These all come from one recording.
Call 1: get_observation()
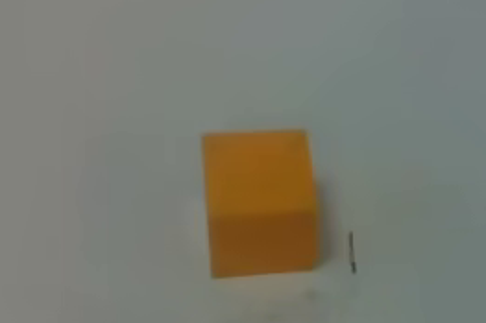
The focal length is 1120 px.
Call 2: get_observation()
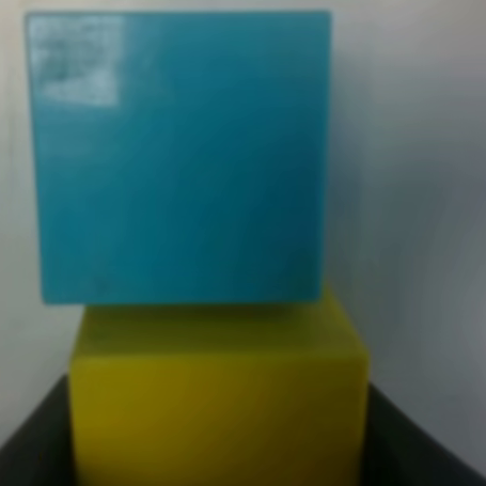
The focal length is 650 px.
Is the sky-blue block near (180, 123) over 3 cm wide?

Yes.

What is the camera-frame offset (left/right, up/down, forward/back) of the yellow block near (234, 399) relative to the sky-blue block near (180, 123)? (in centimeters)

0.8 cm right, 3.8 cm down and 0.1 cm forward.

